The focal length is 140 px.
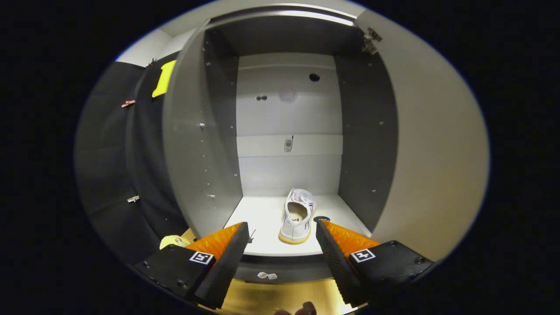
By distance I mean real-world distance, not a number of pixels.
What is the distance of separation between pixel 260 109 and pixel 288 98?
0.103 metres

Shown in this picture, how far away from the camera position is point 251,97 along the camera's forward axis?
0.429 metres

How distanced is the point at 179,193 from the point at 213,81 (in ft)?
0.929

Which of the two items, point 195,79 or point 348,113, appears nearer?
point 195,79

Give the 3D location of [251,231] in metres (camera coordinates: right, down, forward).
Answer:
(-0.077, 0.187, 0.303)

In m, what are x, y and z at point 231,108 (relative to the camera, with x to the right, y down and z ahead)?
(-0.162, -0.194, 0.390)

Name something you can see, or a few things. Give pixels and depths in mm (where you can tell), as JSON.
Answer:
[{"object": "wooden floor", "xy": [271, 297]}, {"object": "hinge", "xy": [371, 40]}, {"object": "black booth wall", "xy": [113, 166]}, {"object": "grey shoe cabinet", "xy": [197, 144], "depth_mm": 227}]

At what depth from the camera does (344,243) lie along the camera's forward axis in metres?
0.091

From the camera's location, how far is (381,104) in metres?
0.227

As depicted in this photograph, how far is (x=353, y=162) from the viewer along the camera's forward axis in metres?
0.387

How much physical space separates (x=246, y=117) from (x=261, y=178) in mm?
242

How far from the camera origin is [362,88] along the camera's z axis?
279mm

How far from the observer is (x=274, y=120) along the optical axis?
44.6 centimetres

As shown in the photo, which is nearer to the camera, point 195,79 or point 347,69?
point 195,79

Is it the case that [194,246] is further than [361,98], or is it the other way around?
[361,98]

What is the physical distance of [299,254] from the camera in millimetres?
232

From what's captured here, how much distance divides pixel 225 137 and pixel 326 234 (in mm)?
354

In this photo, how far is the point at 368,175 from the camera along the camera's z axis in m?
0.309
